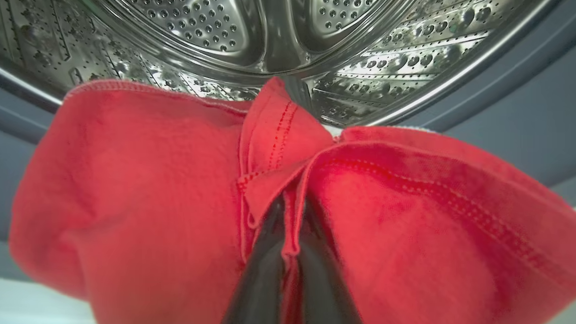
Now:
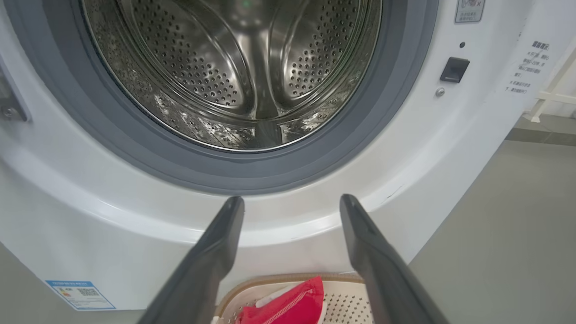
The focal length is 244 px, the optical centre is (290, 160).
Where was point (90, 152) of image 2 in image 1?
out of view
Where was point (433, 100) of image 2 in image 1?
out of view
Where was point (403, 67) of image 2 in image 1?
out of view
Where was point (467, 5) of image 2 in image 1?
out of view
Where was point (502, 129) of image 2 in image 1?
out of view
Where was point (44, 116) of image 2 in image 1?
out of view
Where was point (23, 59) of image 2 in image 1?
out of view
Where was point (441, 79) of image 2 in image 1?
out of view
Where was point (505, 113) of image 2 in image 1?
out of view
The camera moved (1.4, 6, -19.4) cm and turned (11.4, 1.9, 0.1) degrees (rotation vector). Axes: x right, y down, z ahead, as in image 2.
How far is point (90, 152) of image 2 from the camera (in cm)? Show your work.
In image 1: out of view, so can't triangulate
Depth ≈ 25.3 cm
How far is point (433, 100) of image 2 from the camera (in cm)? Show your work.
In image 1: out of view, so can't triangulate
Depth ≈ 25.5 cm
